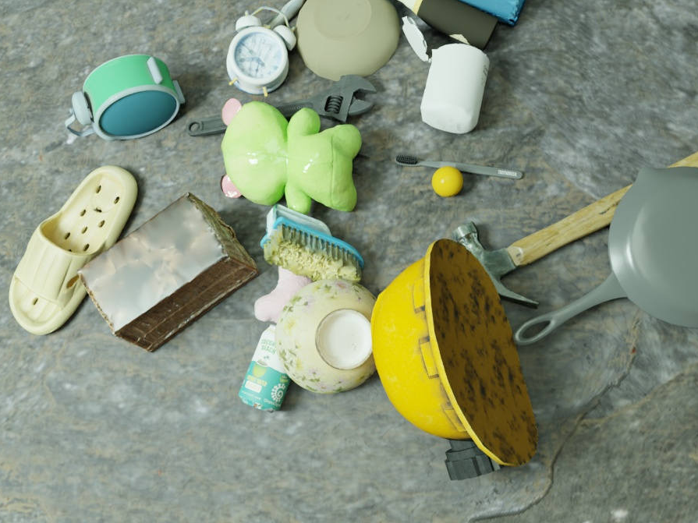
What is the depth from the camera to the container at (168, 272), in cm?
92.6
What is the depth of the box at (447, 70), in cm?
94.9
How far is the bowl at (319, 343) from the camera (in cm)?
86.1
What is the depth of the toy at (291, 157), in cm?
93.5
